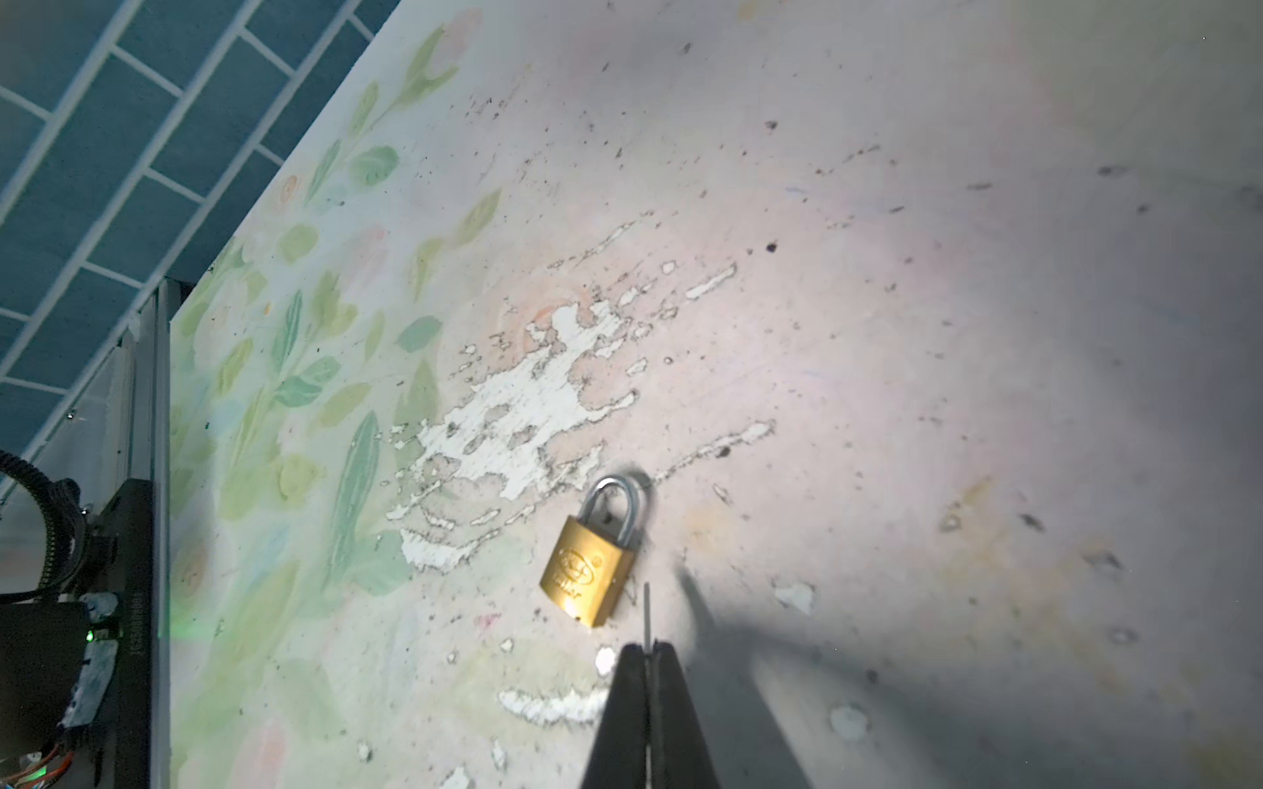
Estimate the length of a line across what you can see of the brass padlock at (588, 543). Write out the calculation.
Actual span ~ 2.0 cm
Opposite edges: (561, 532), (631, 562)
Span in pixels = sqrt((631 - 561)**2 + (562 - 532)**2) = 76 px
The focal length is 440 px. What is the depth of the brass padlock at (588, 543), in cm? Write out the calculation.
Distance = focal length * actual span / span in pixels = 440 * 2.0 / 76 = 11.6 cm
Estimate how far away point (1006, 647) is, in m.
0.08
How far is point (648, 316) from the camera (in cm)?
13.9
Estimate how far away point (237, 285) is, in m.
0.31
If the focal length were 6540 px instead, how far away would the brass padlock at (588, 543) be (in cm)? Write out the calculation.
Distance = focal length * actual span / span in pixels = 6540 * 2.0 / 76 = 172.1 cm
